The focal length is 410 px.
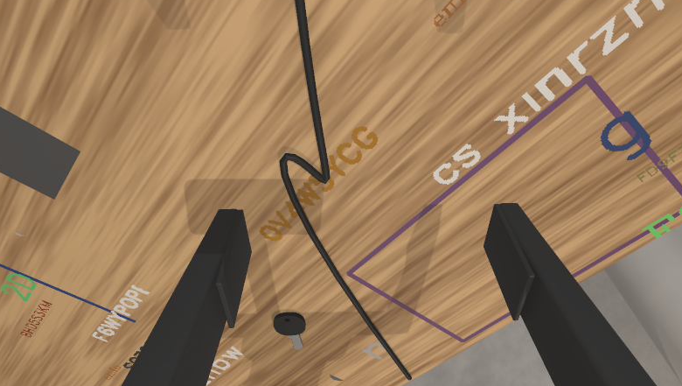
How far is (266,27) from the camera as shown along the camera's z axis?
0.620 feet

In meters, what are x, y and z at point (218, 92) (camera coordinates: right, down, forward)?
(-0.061, -0.050, 0.207)

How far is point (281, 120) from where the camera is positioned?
0.707ft

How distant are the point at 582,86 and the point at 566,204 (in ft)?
0.246

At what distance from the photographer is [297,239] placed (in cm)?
26.4

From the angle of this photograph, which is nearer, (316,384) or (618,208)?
(618,208)

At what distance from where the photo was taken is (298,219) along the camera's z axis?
25.4 centimetres

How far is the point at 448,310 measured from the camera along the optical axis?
0.996 ft

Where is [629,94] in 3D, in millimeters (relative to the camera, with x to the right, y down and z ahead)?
(144, -49, 204)

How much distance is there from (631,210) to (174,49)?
27.0 cm

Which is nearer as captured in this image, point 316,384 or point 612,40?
point 612,40

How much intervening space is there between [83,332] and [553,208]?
349 millimetres

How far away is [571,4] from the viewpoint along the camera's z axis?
18.1 centimetres

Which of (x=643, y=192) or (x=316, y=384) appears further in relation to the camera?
(x=316, y=384)

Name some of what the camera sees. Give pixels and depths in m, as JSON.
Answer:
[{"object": "key", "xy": [290, 326], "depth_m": 0.311}]

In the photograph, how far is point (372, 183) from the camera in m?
0.238

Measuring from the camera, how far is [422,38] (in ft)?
0.625

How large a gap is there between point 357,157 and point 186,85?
9.3cm
